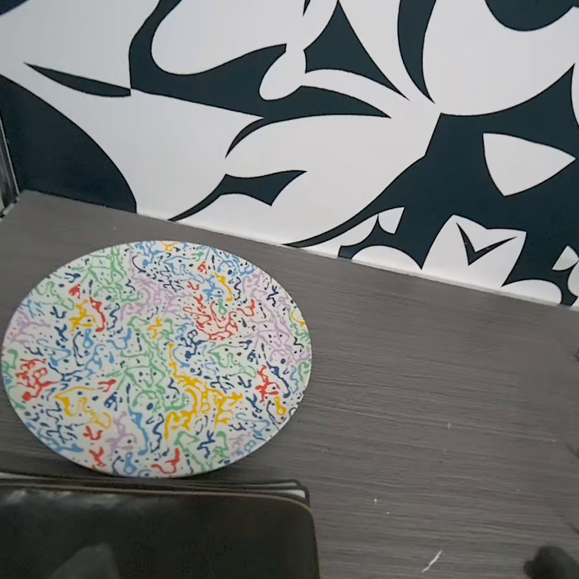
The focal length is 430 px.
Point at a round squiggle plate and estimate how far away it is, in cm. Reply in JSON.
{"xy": [155, 346], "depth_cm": 38.5}
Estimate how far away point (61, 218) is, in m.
0.472
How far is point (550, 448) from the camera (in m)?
0.426
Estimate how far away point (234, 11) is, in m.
0.418
